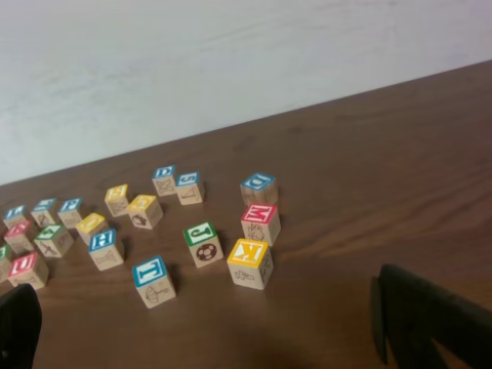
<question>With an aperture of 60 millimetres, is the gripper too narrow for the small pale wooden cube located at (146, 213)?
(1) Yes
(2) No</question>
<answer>(2)</answer>
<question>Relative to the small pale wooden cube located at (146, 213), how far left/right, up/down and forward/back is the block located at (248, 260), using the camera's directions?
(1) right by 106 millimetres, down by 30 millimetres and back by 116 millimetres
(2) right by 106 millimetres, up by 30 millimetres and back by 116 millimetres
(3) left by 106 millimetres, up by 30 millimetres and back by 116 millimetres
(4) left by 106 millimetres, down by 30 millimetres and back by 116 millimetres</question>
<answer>(1)</answer>
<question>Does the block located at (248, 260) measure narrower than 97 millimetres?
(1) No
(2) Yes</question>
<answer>(2)</answer>
